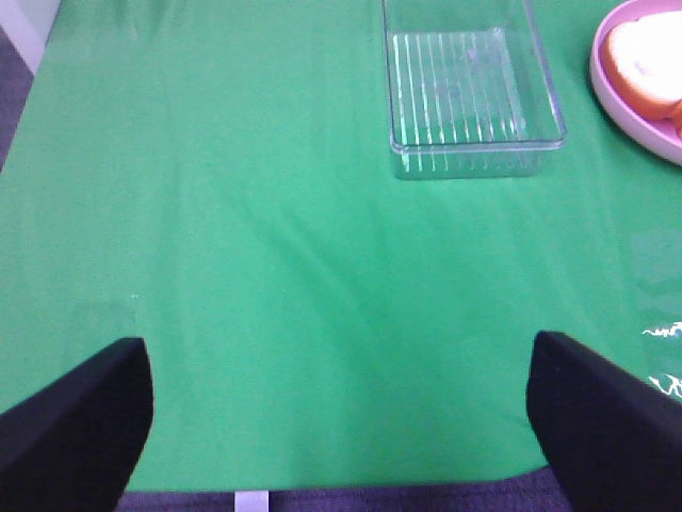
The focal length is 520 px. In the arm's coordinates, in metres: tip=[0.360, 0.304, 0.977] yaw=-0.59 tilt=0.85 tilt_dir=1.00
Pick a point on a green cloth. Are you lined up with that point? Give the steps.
Green cloth: pixel (339, 315)
Spot straight below the gripper: (337, 461)
Error right in the image ≈ 0.001 m
Error up in the image ≈ 0.098 m
Image right, in the arm's axes = (cos(yaw), sin(yaw)) = (cos(-0.59), sin(-0.59)) = (0.831, -0.556)
Image up, in the arm's axes = (-sin(yaw), cos(yaw)) = (0.556, 0.831)
Move = error right * image right + error up * image up = 0.001 * (0.831, -0.556) + 0.098 * (0.556, 0.831) = (0.055, 0.081) m
Target = tip + move = (0.360, 0.304) + (0.055, 0.081) = (0.415, 0.385) m
Length of the move = sqrt(0.055^2 + 0.081^2) = 0.098 m
Lined up (within 0.02 m)? 0.098 >= 0.02, so no
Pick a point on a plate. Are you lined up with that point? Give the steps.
Plate: pixel (656, 136)
Spot straight below the gripper: (337, 461)
Error right in the image ≈ 0.258 m
Error up in the image ≈ 0.242 m
Image right, in the arm's axes = (cos(yaw), sin(yaw)) = (cos(-0.59), sin(-0.59)) = (0.831, -0.556)
Image up, in the arm's axes = (-sin(yaw), cos(yaw)) = (0.556, 0.831)
Move = error right * image right + error up * image up = 0.258 * (0.831, -0.556) + 0.242 * (0.556, 0.831) = (0.349, 0.058) m
Target = tip + move = (0.360, 0.304) + (0.349, 0.058) = (0.709, 0.362) m
Length of the move = sqrt(0.349^2 + 0.058^2) = 0.354 m
Lined up (within 0.02 m)? 0.354 >= 0.02, so no
